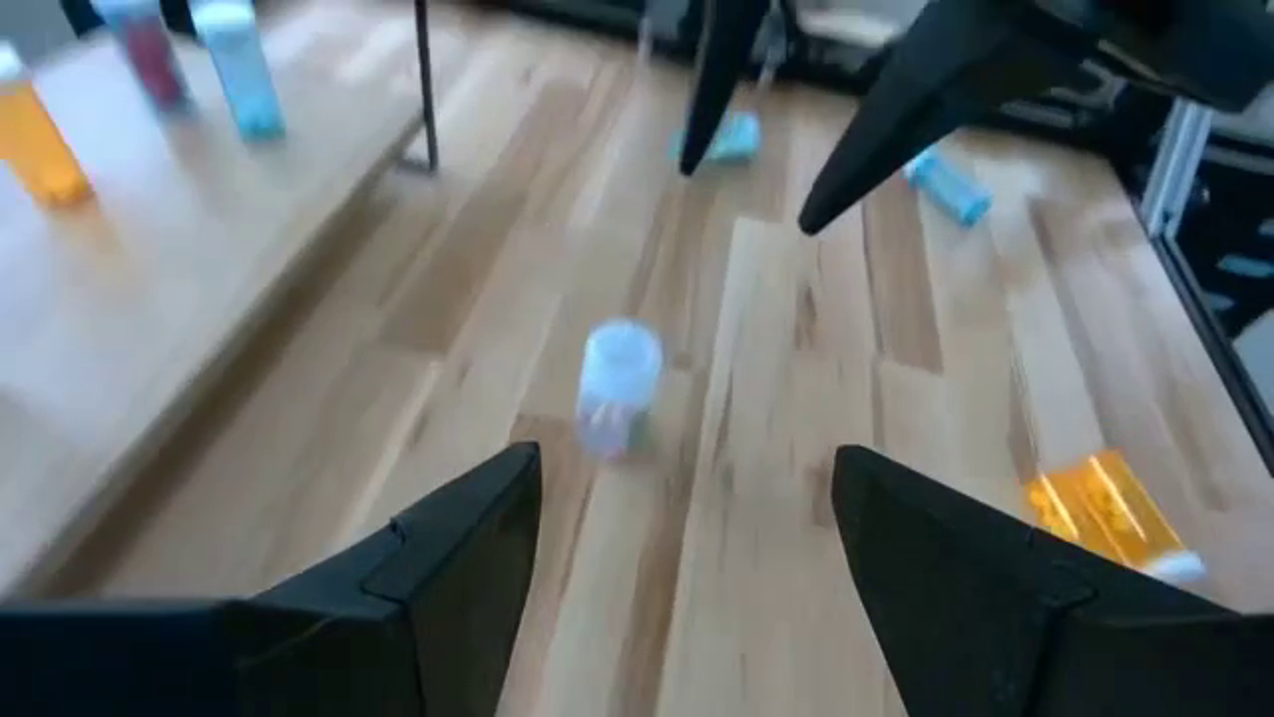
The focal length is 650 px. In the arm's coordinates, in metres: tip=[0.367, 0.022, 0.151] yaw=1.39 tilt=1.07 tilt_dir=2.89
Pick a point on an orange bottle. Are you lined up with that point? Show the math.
Orange bottle: at (36, 156)
Where the gripper would land if it went straight down: (609, 709)
Gap right in the picture ≈ -0.264 m
Gap up in the picture ≈ 0.191 m
Picture right, in the arm's axes = (cos(yaw), sin(yaw)) = (cos(1.39), sin(1.39)) = (0.180, 0.984)
Picture up, in the arm's axes = (-sin(yaw), cos(yaw)) = (-0.984, 0.180)
Move = gap right × picture right + gap up × picture up = -0.264 × (0.180, 0.984) + 0.191 × (-0.984, 0.180) = (-0.235, -0.225) m
New position = tip + move = (0.367, 0.022) + (-0.235, -0.225) = (0.132, -0.203) m
Distance to move = √((-0.235)² + (-0.225)²) = 0.325 m
Lined up (within 0.02 m)? 0.325 ≥ 0.02, so no
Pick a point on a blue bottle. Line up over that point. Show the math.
Blue bottle: at (958, 196)
Where the gripper would land if it went straight down: (609, 709)
Gap right in the picture ≈ 0.237 m
Gap up in the picture ≈ 0.335 m
Picture right, in the arm's axes = (cos(yaw), sin(yaw)) = (cos(1.39), sin(1.39)) = (0.180, 0.984)
Picture up, in the arm's axes = (-sin(yaw), cos(yaw)) = (-0.984, 0.180)
Move = gap right × picture right + gap up × picture up = 0.237 × (0.180, 0.984) + 0.335 × (-0.984, 0.180) = (-0.287, 0.294) m
New position = tip + move = (0.367, 0.022) + (-0.287, 0.294) = (0.080, 0.316) m
Distance to move = √((-0.287)² + 0.294²) = 0.411 m
Lined up before the move (within 0.02 m)? 0.411 ≥ 0.02, so no
